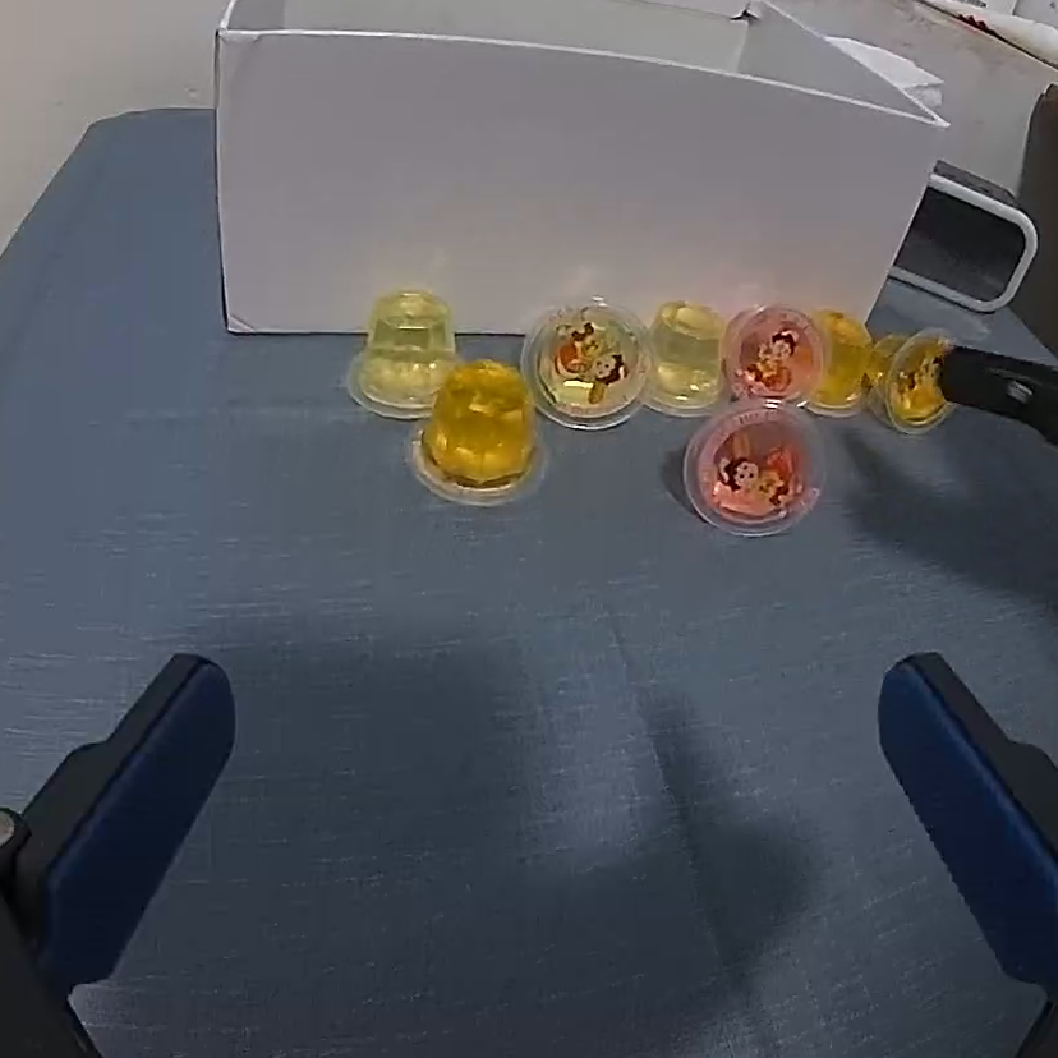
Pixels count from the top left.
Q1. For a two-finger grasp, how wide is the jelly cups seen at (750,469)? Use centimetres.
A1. around 4.4 centimetres

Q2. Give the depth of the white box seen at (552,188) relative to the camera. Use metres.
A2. around 0.271 metres

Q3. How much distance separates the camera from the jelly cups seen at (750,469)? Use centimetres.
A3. around 25.0 centimetres

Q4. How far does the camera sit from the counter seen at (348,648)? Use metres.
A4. around 0.199 metres

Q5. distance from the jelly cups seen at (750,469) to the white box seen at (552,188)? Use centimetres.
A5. around 12.0 centimetres

